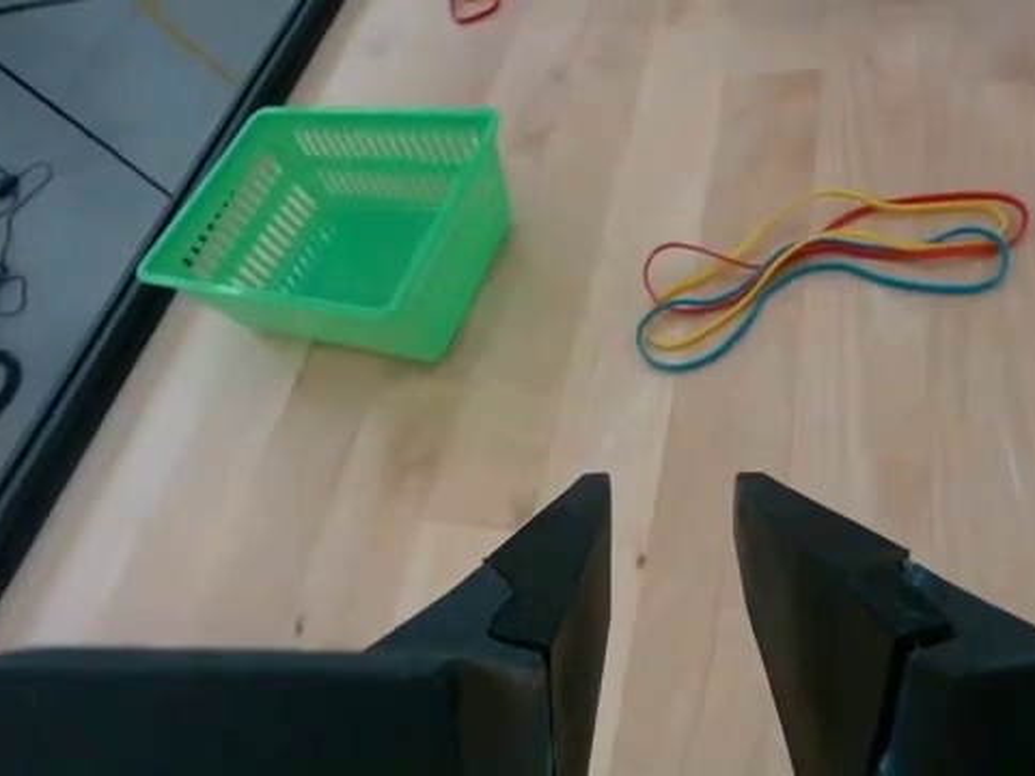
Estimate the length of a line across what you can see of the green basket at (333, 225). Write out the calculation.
Real span ~ 15.3 cm
Edge pixels: (199, 184), (502, 244)
Span in the image = sqrt((502 - 199)**2 + (244 - 184)**2) = 309 px
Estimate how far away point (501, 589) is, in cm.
6.8
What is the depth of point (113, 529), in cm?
32.3
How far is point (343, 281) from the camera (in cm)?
36.3
